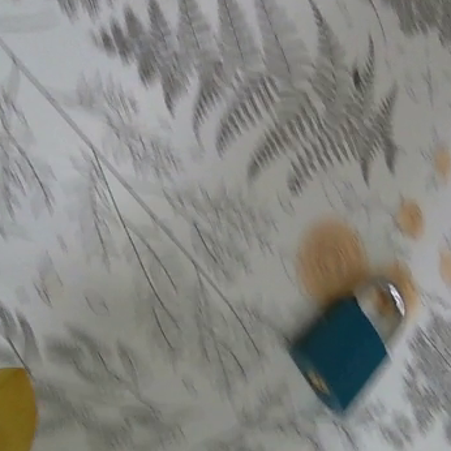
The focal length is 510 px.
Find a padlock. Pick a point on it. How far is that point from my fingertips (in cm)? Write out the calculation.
Where the fingertips would meet: at (247, 388), depth ≈ 9.4 cm
Padlock: at (339, 355), depth ≈ 20.8 cm
Forward = object depth - fingertip depth = 20.8 - 9.4 = 11.4 cm
Right of the fingertips ≈ 4.0 cm
Down from the fingertips ≈ 2.8 cm
Straight-line distance = √(forward² + right² + down²) = √(11.4² + 4.0² + 2.8²) = 12.4 cm
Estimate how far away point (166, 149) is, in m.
0.197
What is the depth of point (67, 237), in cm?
17.4
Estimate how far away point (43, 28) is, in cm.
17.9
